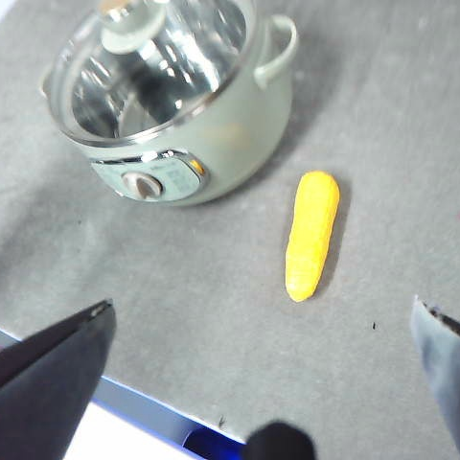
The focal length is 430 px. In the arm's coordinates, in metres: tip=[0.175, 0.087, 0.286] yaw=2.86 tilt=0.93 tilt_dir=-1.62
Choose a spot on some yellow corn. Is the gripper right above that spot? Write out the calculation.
Yellow corn: at (317, 196)
Going straight down, the gripper lands at: (369, 429)
Offset right in the picture ≈ -0.023 m
Offset up in the picture ≈ 0.199 m
Picture right, in the arm's axes = (cos(yaw), sin(yaw)) = (cos(2.86), sin(2.86)) = (-0.961, 0.278)
Picture up, in the arm's axes = (-sin(yaw), cos(yaw)) = (-0.278, -0.961)
Move = offset right * picture right + offset up * picture up = -0.023 * (-0.961, 0.278) + 0.199 * (-0.278, -0.961) = (-0.033, -0.198) m
New position = tip + move = (0.175, 0.087) + (-0.033, -0.198) = (0.142, -0.111) m
Distance to move = sqrt((-0.033)^2 + (-0.198)^2) = 0.201 m
Lined up (within 0.02 m)? 0.201 >= 0.02, so no
